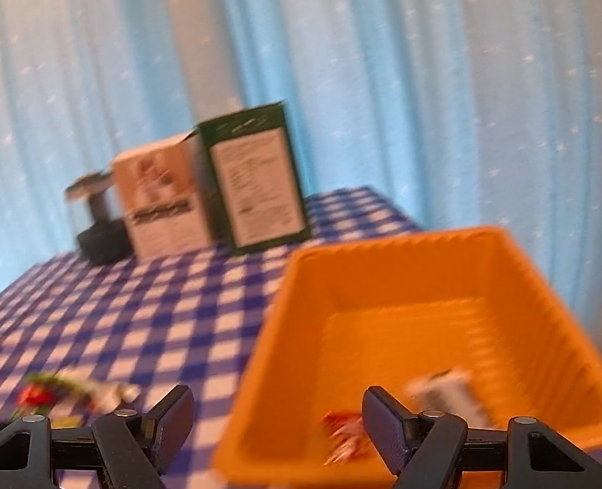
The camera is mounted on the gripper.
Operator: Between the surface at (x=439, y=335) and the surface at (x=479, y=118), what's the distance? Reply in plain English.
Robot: Straight-line distance, the surface at (x=439, y=335) to the surface at (x=479, y=118): 602 millimetres.
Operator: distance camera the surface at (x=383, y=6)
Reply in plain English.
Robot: The surface at (x=383, y=6) lies at roughly 769 millimetres from the camera.
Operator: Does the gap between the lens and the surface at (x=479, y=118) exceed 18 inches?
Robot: Yes.
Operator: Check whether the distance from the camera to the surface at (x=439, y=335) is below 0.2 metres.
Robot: No.
